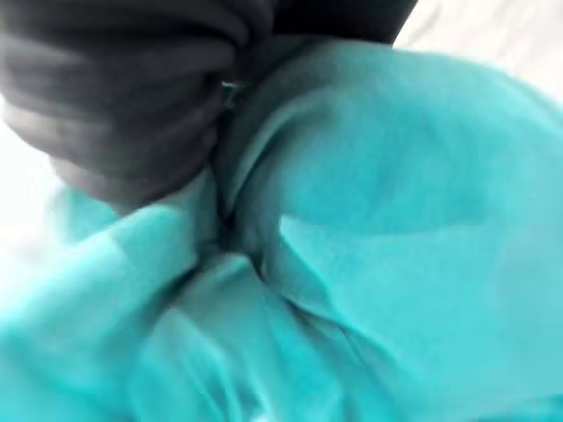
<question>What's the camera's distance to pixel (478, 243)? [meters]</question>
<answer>About 0.101 m.</answer>
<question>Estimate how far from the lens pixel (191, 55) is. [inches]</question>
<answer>About 2.6 in.</answer>
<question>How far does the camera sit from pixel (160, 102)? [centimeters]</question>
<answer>About 7.3 cm.</answer>
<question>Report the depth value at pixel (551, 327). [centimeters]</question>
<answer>About 9.7 cm.</answer>
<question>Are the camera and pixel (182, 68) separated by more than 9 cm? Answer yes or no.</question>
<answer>No.</answer>
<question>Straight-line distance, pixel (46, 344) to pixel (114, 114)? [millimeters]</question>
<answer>About 72 mm.</answer>
